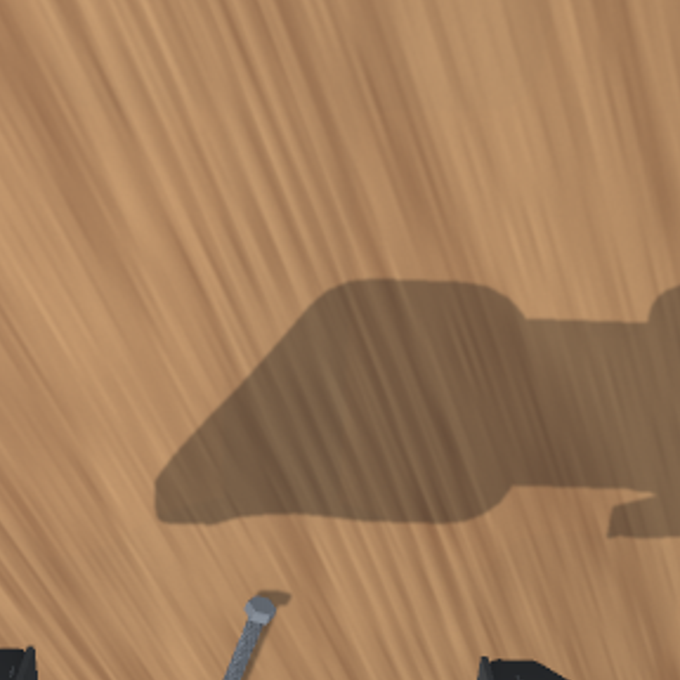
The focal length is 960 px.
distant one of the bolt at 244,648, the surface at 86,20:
the bolt at 244,648
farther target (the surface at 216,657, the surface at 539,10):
the surface at 216,657
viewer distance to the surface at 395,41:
125 mm
